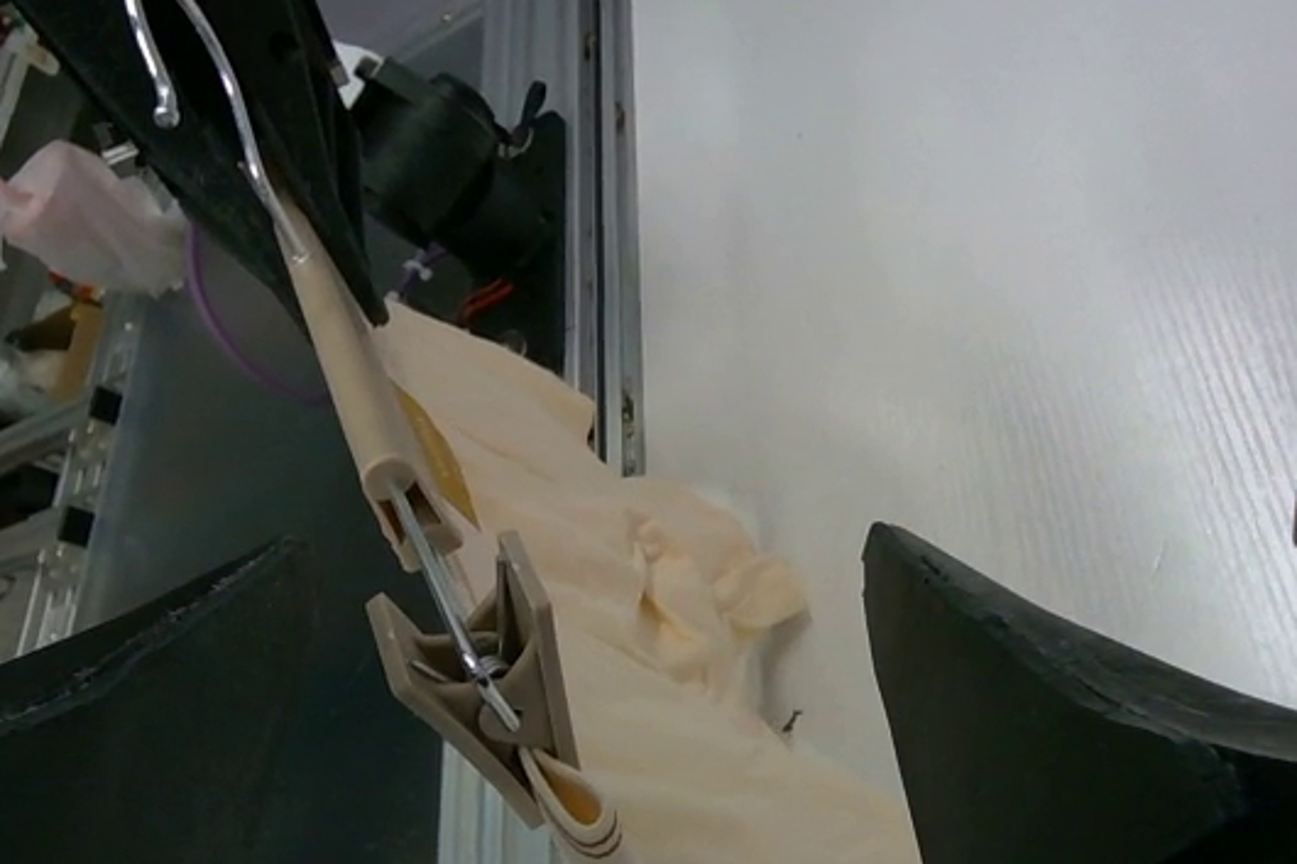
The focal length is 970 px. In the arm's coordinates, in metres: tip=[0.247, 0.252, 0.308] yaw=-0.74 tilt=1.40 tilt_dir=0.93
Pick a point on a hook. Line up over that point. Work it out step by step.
Hook: pixel (167, 108)
Going straight down, the gripper lands at: (1001, 786)
Error right in the picture ~ -0.109 m
Error up in the picture ~ 0.132 m
Picture right, in the arm's axes = (cos(yaw), sin(yaw)) = (cos(-0.74), sin(-0.74)) = (0.738, -0.674)
Picture up, in the arm's axes = (-sin(yaw), cos(yaw)) = (0.674, 0.738)
Move = error right * picture right + error up * picture up = -0.109 * (0.738, -0.674) + 0.132 * (0.674, 0.738) = (0.009, 0.171) m
New position = tip + move = (0.247, 0.252) + (0.009, 0.171) = (0.256, 0.423) m
Length of the move = sqrt(0.009**2 + 0.171**2) = 0.171 m
Already lined up (within 0.02 m)? 0.171 >= 0.02, so no
